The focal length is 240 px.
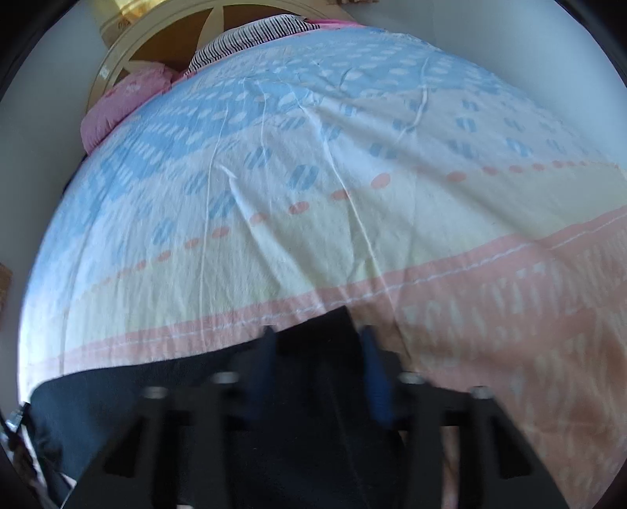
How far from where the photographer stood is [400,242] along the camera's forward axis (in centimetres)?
11.9

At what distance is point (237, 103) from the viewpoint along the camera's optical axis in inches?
10.64

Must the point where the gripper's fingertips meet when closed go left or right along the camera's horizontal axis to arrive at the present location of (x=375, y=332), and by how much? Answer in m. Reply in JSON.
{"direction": "right", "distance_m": 0.025}

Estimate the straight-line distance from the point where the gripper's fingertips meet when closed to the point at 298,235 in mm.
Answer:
57

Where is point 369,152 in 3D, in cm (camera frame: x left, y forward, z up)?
(-3.8, 15.7, 8.5)

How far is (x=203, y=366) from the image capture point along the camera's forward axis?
11.3 cm

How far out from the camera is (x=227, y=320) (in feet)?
0.40

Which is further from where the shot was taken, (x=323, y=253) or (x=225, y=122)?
(x=225, y=122)

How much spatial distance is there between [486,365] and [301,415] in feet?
0.30

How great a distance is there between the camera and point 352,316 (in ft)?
0.36

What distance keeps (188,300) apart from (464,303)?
15.5 centimetres

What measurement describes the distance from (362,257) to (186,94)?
65.9cm

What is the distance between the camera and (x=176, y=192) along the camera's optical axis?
195 millimetres

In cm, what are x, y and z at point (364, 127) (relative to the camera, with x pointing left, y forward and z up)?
(-3.9, 17.3, 11.9)

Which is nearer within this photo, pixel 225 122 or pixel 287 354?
pixel 287 354

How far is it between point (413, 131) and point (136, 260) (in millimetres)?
259

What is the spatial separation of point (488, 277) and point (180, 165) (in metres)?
0.29

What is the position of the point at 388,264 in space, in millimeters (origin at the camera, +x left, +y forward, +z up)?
(-35, 115, 2)

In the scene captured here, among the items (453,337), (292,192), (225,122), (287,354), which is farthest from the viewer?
(225,122)

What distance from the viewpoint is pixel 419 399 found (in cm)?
6.2

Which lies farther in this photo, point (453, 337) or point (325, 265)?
point (325, 265)

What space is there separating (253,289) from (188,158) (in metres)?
0.20

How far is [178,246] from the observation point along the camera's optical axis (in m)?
0.16

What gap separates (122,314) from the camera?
0.477 ft

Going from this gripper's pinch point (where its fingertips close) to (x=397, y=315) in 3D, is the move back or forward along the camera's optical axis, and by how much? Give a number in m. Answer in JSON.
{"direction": "back", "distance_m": 0.025}

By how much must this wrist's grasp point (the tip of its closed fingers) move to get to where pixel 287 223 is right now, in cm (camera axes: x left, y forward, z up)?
(2.0, 1.4, 6.4)

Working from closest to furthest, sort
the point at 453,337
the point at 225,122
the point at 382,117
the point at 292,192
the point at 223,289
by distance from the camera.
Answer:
the point at 453,337, the point at 223,289, the point at 292,192, the point at 382,117, the point at 225,122
